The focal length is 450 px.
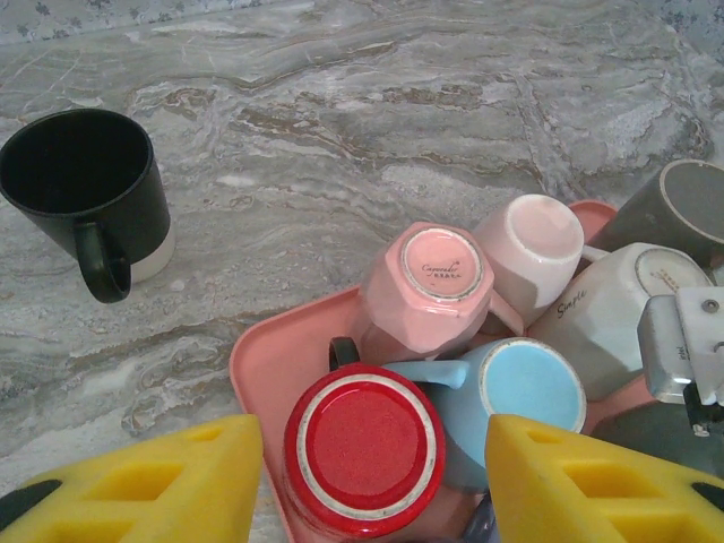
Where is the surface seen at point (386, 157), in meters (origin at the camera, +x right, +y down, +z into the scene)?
(0.019, -0.114, 0.441)

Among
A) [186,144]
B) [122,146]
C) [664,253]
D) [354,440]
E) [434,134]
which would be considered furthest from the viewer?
[434,134]

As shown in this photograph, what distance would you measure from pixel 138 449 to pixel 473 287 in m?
0.20

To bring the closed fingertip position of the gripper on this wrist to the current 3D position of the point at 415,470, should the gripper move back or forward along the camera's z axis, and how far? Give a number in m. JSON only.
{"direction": "forward", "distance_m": 0.124}

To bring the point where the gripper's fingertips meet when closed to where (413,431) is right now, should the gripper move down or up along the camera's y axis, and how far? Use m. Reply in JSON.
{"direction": "down", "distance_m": 0.046}

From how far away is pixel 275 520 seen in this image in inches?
10.69

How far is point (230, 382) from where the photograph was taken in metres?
0.31

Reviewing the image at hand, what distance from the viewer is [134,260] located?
0.31 m

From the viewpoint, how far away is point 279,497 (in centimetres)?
27.5

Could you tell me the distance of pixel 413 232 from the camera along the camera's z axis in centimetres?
25.4

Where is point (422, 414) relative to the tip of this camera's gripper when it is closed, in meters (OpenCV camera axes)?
(0.027, 0.038, 0.136)

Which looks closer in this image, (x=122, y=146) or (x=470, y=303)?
(x=470, y=303)

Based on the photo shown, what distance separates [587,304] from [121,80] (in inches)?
19.00

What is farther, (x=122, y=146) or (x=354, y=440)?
(x=122, y=146)

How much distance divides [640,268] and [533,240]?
6.4 cm

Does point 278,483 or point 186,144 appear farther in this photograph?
point 186,144

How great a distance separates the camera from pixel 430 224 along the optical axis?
25.9 cm

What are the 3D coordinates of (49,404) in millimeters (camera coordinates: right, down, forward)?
(-212, 88, 292)

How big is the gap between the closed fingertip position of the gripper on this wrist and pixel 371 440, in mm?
138

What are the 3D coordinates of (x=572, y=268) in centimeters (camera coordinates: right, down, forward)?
(13.0, -0.2, 27.9)

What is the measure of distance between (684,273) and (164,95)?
47.6cm

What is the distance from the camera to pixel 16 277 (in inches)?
13.12

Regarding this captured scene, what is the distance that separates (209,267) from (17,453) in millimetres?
170

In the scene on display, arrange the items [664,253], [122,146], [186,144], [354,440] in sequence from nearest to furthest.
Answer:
[354,440] → [664,253] → [122,146] → [186,144]

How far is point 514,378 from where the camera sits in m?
0.23

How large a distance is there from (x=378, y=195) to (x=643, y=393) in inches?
10.69

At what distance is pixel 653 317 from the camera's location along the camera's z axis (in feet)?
0.61
